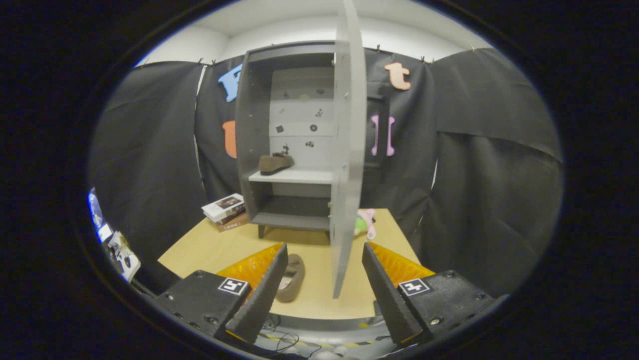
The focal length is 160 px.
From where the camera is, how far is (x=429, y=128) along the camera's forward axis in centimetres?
87.9

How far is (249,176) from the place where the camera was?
0.632 m

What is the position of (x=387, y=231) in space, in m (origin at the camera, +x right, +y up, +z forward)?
(0.343, -0.305, 0.785)

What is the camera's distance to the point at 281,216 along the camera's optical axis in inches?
27.96

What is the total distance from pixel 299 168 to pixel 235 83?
949mm

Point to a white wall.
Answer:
(299, 30)

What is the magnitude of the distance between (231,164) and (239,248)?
69.8 centimetres

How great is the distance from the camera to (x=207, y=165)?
40.00 inches

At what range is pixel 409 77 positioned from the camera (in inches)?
30.73

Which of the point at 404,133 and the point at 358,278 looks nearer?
the point at 358,278

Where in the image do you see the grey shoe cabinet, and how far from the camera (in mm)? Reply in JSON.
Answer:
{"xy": [287, 140], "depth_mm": 785}

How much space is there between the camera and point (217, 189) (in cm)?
105.8

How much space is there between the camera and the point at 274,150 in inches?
31.74

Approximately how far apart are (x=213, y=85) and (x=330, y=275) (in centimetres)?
161.7

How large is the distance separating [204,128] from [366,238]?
1.382 metres

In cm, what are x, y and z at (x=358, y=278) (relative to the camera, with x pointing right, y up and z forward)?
(12.8, -40.9, 48.4)

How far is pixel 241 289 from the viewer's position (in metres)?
0.059

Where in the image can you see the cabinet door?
(348, 150)

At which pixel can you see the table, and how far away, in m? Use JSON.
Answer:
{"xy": [209, 247], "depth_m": 0.550}

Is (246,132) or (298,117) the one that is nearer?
(246,132)

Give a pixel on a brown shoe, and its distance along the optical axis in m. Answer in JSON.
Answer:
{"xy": [292, 278], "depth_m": 0.435}

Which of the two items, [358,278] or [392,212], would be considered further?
[392,212]
